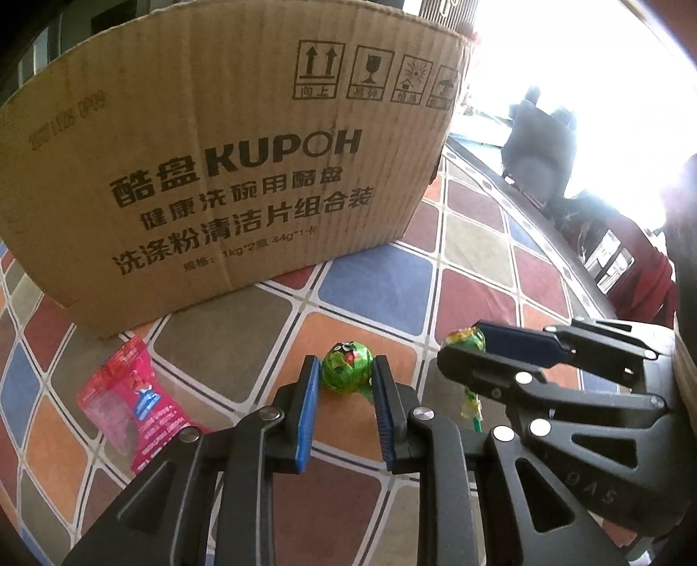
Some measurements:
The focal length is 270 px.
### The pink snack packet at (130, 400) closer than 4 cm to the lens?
No

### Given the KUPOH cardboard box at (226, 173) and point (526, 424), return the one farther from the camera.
The KUPOH cardboard box at (226, 173)

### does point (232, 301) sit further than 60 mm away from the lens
Yes

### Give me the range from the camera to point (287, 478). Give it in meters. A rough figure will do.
0.10 m

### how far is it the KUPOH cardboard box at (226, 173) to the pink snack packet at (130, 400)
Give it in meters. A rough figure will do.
0.11 m

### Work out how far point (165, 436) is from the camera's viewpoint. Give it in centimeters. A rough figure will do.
8 cm

